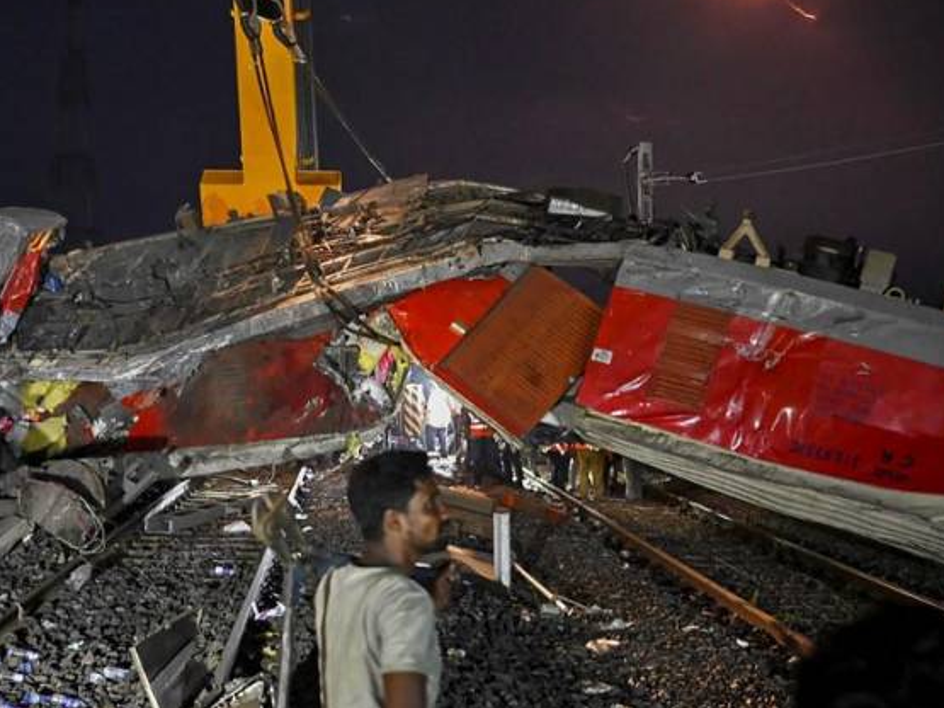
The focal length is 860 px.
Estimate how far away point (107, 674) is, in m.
5.537
